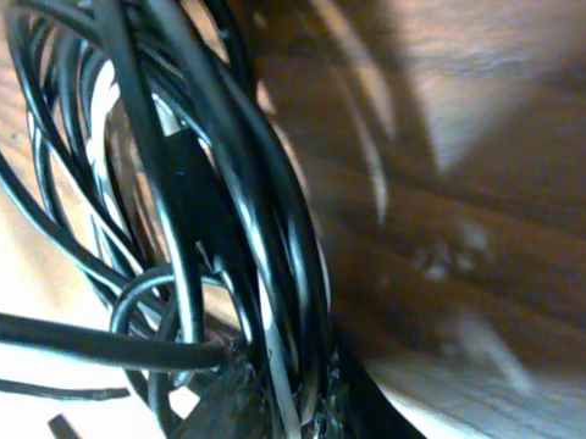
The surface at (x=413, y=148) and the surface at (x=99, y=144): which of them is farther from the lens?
The surface at (x=99, y=144)
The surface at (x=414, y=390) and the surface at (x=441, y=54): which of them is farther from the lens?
The surface at (x=414, y=390)
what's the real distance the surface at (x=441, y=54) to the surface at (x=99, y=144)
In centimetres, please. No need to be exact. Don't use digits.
Ten centimetres
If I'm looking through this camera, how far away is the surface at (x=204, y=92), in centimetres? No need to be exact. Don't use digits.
Six centimetres
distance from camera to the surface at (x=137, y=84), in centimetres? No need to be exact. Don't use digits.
Seven centimetres
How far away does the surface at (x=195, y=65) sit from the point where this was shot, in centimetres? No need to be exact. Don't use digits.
Six centimetres
